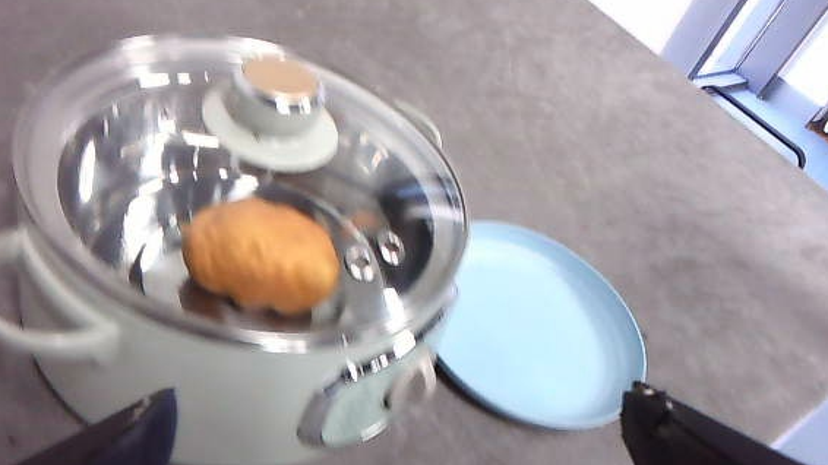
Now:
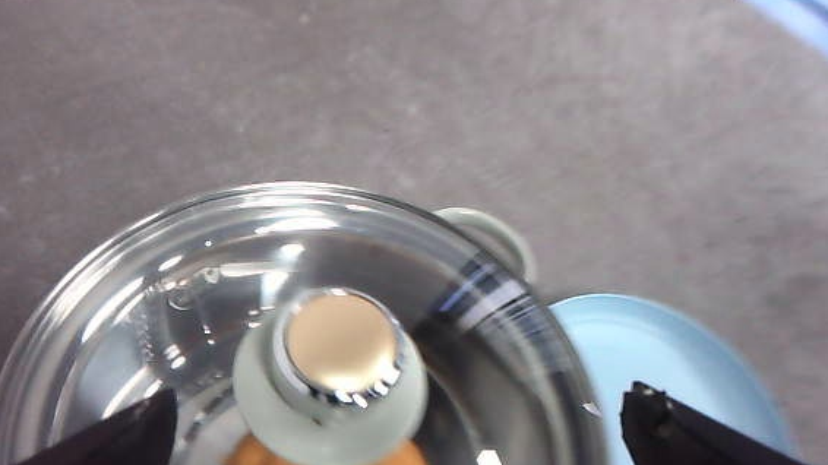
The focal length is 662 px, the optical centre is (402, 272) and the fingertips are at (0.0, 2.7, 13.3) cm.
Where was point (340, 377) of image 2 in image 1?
[277, 94]
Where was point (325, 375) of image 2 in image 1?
[268, 88]
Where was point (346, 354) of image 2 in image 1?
[284, 85]
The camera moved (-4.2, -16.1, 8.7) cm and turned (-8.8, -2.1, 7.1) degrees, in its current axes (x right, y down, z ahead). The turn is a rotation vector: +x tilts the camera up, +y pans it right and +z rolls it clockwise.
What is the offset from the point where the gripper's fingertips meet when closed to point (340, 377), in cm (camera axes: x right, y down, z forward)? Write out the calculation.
In image 1: (277, 94)
Lens distortion: small
Without the rotation = (277, 94) rotated by (8.8, 2.1, -7.1) degrees = (268, -2)
Parallax in y = -2 - 377 = -379 px
Pixels from centre = -2 - 272 = -274 px
Depth = (focal length × move down - pixels from centre × move ahead) / parallax = (662 × (-16.1) - (-274) × 8.7) / (-379) = (-10658.2 - (-2383.8)) / (-379) = -8274.4 / (-379) = 21.8 cm
Right of the camera = (x - centre x) × depth / focal length = (340 - 402) × 21.8 / 662 = -2.0 cm
Down from the camera = (y - centre y) × depth / focal length = (377 - 272) × 21.8 / 662 = 3.5 cm
Offset = (right, down, depth) - fingertips = (-2.0, 3.5, 21.8) - (0.0, 2.7, 13.3) = (-2.0, 0.8, 8.5) cm
Between the fingers? no
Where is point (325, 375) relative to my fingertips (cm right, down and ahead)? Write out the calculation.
In image 1: (268, 88)
Lens distortion: small
Without the rotation = (268, 88) rotated by (8.8, 2.1, -7.1) degrees = (257, -7)
Parallax in y = -7 - 375 = -382 px
Pixels from centre = -7 - 272 = -279 px
Depth = (focal length × move down - pixels from centre × move ahead) / parallax = (662 × (-16.1) - (-279) × 8.7) / (-382) = (-10658.2 - (-2427.3)) / (-382) = -8230.9 / (-382) = 21.5 cm
Right of the camera = (x - centre x) × depth / focal length = (325 - 402) × 21.5 / 662 = -2.5 cm
Down from the camera = (y - centre y) × depth / focal length = (375 - 272) × 21.5 / 662 = 3.3 cm
Offset = (right, down, depth) - fingertips = (-2.5, 3.3, 21.5) - (0.0, 2.7, 13.3) = (-2.5, 0.6, 8.2) cm
Between the fingers? no
